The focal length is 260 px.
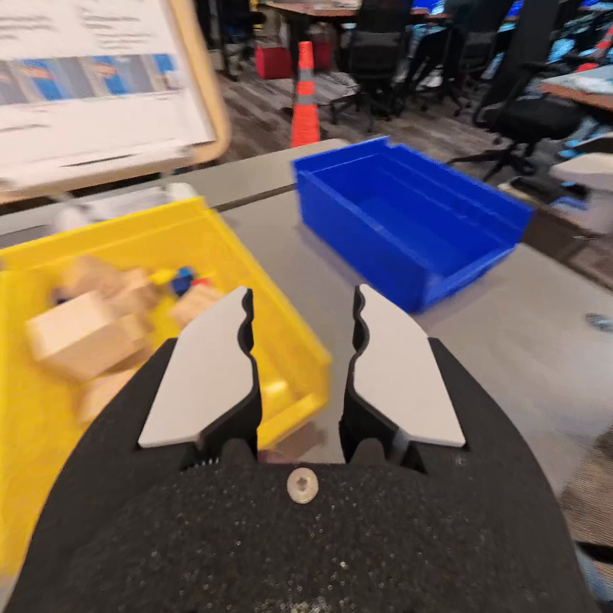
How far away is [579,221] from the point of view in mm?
1037

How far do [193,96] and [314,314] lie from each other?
337 mm

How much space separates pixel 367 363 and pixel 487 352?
12.72 inches

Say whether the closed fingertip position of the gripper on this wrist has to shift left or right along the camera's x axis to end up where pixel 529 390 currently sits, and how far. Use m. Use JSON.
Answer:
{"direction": "right", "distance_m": 0.257}

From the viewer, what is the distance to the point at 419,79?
9.972ft

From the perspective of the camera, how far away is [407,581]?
0.038 metres

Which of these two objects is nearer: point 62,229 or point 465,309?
point 465,309

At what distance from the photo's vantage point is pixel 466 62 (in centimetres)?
257.1

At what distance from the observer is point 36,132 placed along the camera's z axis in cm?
28.6

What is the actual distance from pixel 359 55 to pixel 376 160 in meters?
2.493

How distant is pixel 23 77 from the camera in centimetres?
27.2

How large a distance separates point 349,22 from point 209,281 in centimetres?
303.2

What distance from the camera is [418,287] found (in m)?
0.299

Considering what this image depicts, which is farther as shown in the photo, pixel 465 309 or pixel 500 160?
pixel 500 160

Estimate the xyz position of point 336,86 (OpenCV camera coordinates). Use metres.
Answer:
(0.398, -2.941, 3.430)

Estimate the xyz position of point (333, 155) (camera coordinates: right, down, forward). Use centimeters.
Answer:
(4.6, -25.8, 43.7)

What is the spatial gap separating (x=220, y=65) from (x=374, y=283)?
17.135 ft

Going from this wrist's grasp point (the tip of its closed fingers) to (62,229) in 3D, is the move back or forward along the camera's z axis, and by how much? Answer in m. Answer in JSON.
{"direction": "forward", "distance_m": 0.292}

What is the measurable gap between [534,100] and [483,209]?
218.7 cm

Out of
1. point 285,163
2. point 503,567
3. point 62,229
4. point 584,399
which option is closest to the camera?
point 503,567

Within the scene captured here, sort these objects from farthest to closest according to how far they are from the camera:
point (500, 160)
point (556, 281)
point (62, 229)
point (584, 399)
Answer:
1. point (500, 160)
2. point (62, 229)
3. point (556, 281)
4. point (584, 399)

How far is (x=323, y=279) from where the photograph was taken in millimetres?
391

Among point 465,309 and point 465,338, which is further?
point 465,309

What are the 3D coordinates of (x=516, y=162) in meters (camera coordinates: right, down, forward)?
(1.475, -1.016, 1.809)

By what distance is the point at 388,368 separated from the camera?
0.258ft

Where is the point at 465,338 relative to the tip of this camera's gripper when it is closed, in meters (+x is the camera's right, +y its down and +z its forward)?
(0.209, 0.051, 0.192)

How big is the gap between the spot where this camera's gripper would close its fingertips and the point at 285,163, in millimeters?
579
